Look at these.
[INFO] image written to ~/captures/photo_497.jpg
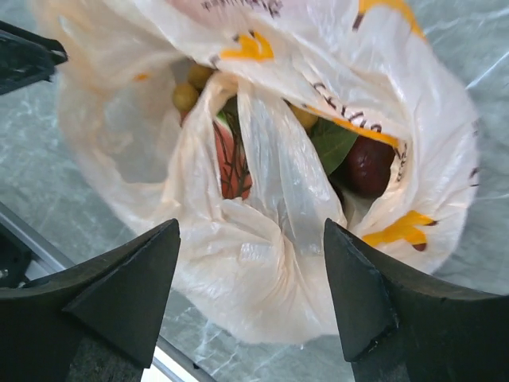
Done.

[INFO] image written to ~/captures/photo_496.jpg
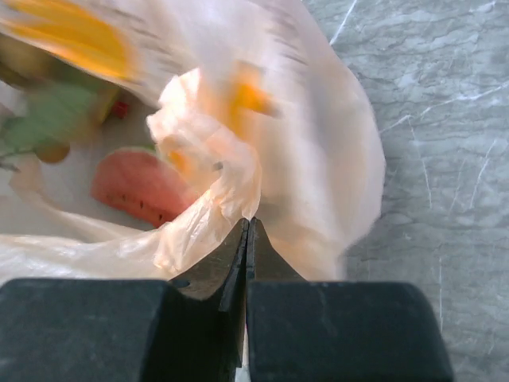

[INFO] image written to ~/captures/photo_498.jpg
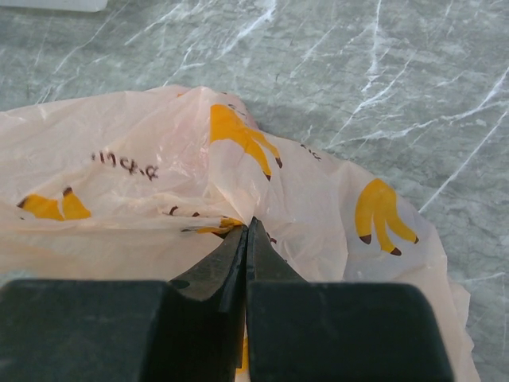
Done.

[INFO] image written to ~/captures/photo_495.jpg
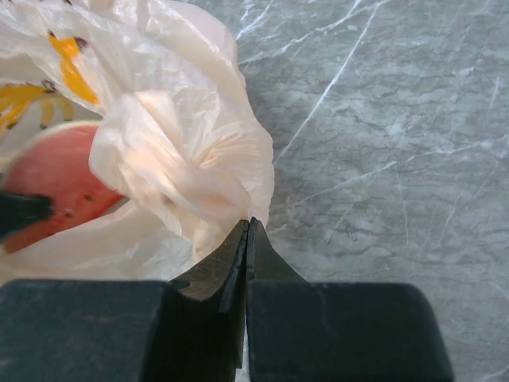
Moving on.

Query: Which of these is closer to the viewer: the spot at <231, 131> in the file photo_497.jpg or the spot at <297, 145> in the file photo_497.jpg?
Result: spot at <297, 145> in the file photo_497.jpg
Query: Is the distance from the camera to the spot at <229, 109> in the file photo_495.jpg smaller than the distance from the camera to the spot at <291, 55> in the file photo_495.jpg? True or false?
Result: True
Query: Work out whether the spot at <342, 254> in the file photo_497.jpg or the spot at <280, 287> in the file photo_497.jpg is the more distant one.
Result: spot at <280, 287> in the file photo_497.jpg
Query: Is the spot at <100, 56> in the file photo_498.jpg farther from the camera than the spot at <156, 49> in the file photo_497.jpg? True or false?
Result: True
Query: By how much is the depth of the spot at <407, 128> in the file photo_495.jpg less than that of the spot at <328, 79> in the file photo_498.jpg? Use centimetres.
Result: 5.1
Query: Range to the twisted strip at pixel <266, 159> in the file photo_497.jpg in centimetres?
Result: 20.0
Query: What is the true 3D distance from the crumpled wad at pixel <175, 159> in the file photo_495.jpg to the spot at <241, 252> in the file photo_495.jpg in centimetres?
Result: 6.8
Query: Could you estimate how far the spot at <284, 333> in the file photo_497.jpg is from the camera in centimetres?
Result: 18.9
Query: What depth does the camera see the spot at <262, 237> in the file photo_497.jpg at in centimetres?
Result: 19.3
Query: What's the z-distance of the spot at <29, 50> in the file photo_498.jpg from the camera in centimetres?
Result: 40.4
